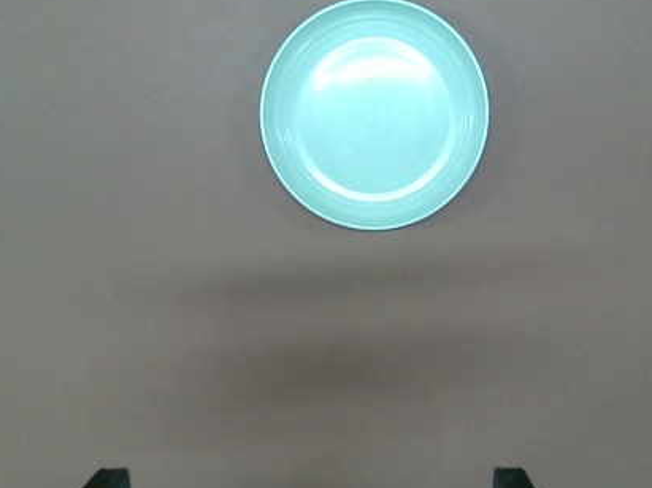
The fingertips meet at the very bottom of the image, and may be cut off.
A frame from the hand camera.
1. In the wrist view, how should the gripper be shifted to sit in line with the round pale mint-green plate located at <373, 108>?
right by 2.8 cm, up by 15.4 cm
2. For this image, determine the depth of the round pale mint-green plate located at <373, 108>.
55.0 cm
